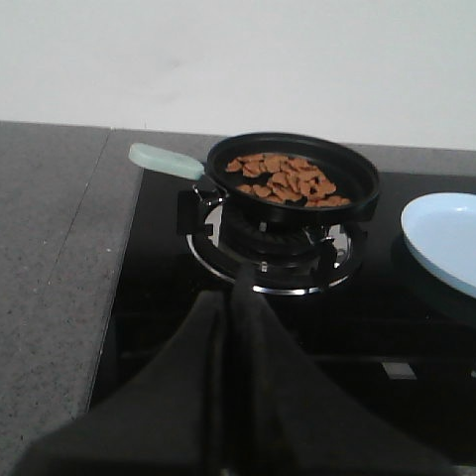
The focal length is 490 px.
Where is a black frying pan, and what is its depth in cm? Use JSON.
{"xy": [346, 168], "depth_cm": 50.3}
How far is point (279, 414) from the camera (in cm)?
6.8
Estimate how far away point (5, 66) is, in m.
0.661
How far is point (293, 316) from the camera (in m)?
0.416
